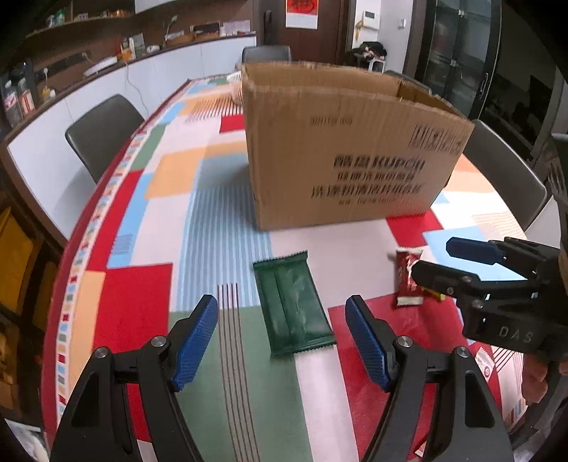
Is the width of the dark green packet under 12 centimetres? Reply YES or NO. YES
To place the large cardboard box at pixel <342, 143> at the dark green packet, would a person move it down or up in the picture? Down
